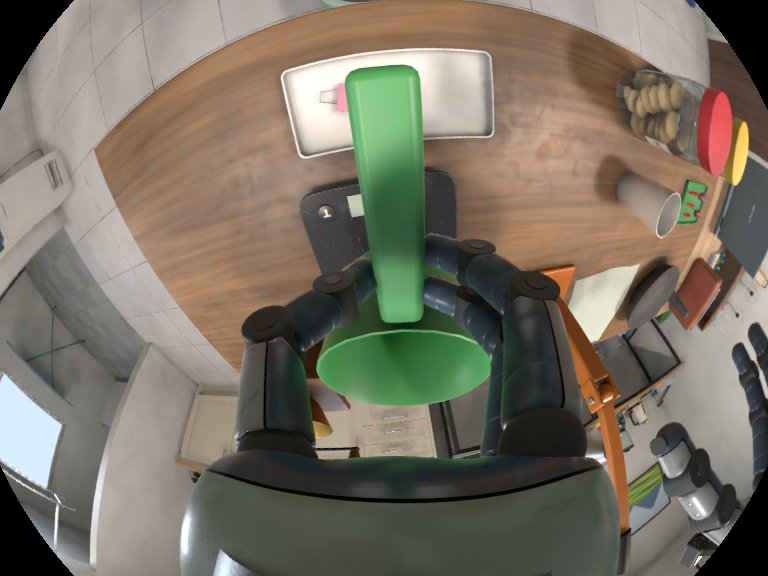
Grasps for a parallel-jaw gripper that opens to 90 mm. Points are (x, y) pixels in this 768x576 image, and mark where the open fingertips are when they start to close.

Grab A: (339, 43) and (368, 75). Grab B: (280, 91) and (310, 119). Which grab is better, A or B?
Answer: A

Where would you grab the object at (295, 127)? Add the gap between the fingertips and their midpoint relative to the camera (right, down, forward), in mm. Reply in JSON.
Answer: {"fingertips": [[385, 41], [389, 66]], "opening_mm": 27, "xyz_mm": [3, -215, 165]}

